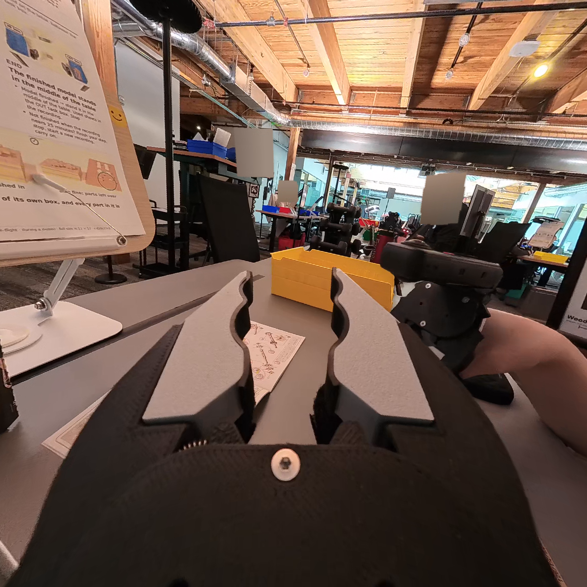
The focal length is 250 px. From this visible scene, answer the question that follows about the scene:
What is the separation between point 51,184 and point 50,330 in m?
0.20

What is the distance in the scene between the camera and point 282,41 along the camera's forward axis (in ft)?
13.55

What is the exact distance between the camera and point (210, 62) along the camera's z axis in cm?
361.0

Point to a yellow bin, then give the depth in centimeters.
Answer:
(320,282), 55.5 centimeters

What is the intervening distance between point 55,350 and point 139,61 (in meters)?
6.05

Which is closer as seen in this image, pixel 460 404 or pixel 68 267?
pixel 460 404

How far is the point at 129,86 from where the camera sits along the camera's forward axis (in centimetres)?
412.7

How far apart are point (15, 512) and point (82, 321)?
26.9 cm

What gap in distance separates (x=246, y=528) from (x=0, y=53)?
42.9 cm

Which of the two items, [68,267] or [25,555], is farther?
[68,267]

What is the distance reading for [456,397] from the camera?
67 millimetres

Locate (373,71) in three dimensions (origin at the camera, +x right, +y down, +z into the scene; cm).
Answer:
(147.9, -411.4, 457.5)

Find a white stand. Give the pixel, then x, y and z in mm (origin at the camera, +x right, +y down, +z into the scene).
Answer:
(60, 324), at (-335, 44, 353)

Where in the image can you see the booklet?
(273,352)

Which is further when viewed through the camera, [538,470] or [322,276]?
[322,276]

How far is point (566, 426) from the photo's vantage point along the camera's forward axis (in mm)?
272

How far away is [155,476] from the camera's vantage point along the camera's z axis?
49mm

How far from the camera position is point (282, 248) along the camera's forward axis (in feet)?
16.18

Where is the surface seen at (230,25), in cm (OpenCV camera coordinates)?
(-74.9, -319.3, 293.4)

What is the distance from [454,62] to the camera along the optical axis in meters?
3.80
